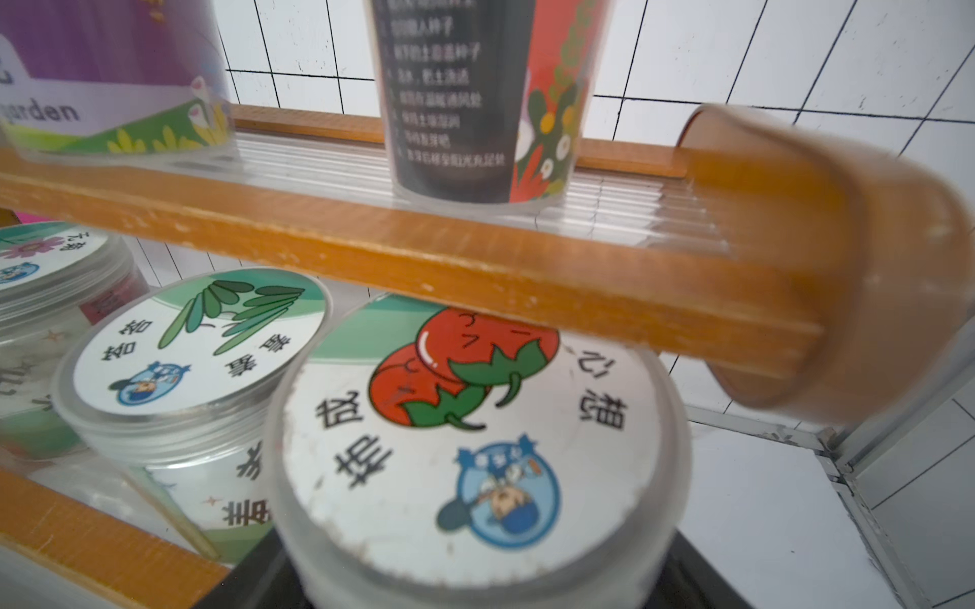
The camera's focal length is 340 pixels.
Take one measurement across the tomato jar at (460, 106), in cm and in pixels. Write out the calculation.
Actual size ~ 4.8 cm
Opposite edges: (381, 106), (585, 106)
Apparent size = 585 - 381 = 204 px
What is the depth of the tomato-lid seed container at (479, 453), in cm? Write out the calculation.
Actual size ~ 7.4 cm
Opposite edges: (265, 453), (689, 451)
Apparent size = sqrt((689 - 265)**2 + (453 - 451)**2) = 424 px
Depth = focal length * actual size / apparent size = 340 * 7.4 / 424 = 5.9 cm
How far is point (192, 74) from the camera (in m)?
0.099
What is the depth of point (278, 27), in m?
0.330
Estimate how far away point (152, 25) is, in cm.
8.8
